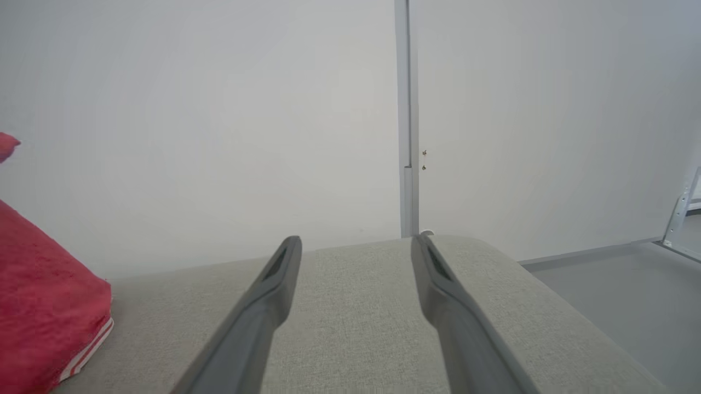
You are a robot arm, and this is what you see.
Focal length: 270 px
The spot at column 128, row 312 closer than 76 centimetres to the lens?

Yes.

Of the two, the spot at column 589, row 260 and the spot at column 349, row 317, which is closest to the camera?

The spot at column 349, row 317.

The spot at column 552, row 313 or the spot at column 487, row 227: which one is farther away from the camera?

The spot at column 487, row 227.

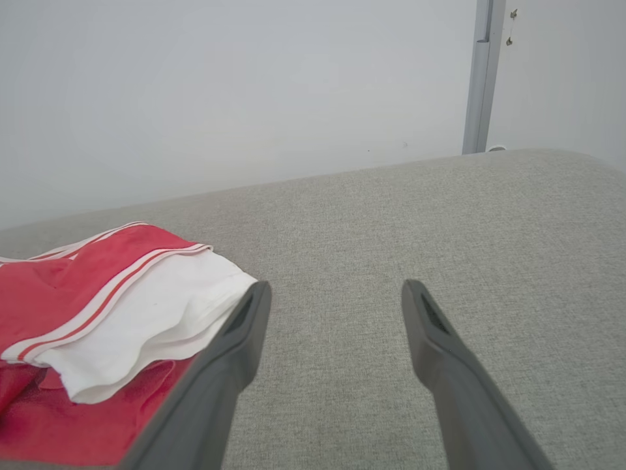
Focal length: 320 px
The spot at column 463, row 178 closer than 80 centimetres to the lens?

Yes.

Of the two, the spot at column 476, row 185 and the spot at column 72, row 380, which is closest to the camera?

The spot at column 72, row 380.

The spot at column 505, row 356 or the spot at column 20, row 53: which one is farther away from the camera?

The spot at column 20, row 53.

